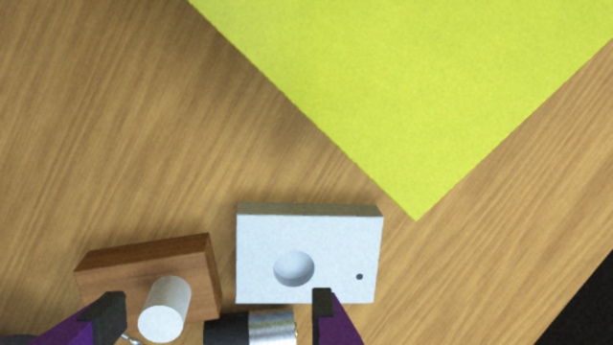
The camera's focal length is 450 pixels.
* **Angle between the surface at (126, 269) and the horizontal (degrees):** 1
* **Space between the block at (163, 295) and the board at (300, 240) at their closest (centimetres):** 1
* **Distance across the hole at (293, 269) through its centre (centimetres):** 2
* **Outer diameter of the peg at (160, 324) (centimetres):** 2
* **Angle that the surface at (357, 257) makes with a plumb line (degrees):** 90
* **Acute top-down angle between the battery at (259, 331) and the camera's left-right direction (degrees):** 2
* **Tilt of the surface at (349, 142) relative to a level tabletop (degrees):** 12
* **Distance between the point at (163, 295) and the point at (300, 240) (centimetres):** 7
